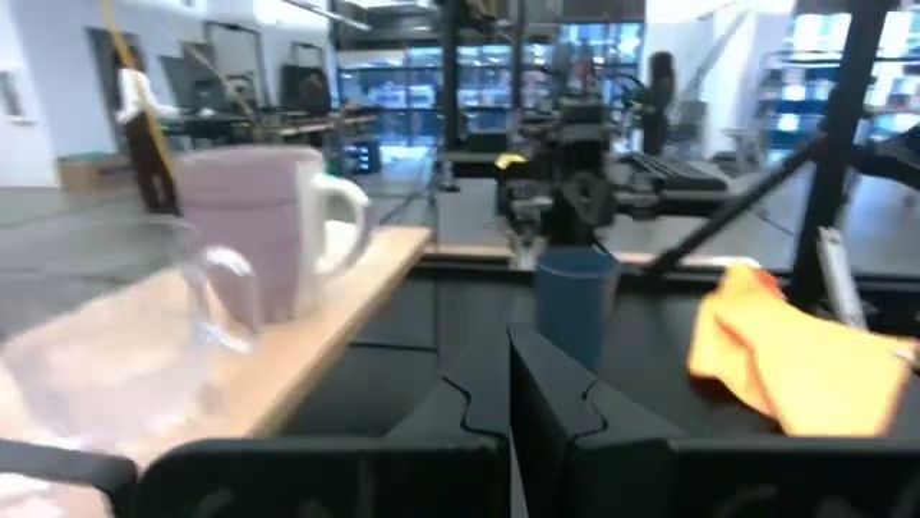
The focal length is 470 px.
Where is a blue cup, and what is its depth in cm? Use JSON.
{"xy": [572, 311], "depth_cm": 45.8}
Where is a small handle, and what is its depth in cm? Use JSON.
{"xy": [331, 186], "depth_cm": 29.2}
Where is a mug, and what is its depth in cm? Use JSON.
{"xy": [256, 189], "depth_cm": 26.2}
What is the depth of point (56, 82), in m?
4.817
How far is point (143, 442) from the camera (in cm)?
19.1
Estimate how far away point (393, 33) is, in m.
5.404
